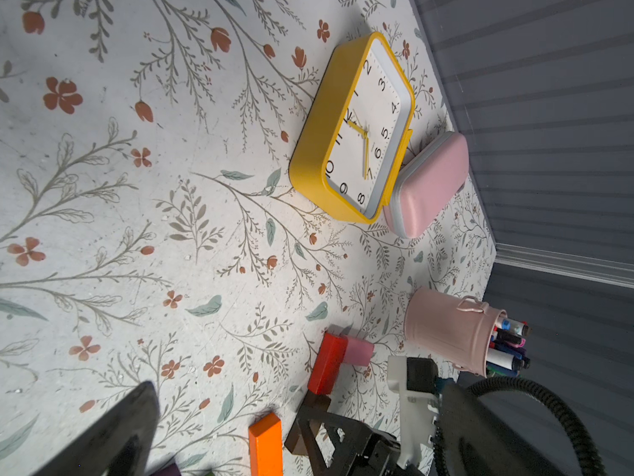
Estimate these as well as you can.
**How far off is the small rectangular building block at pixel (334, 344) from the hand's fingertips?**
22.8 centimeters

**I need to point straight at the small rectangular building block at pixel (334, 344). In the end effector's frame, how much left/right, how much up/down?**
right 3.6 centimeters, then down 15.2 centimeters

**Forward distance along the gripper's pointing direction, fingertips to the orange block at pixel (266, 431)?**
9.7 centimeters

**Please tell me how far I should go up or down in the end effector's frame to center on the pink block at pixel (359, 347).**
down 18.1 centimeters

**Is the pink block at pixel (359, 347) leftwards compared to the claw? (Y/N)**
N

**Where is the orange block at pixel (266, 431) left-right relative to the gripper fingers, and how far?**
left 3.2 centimeters

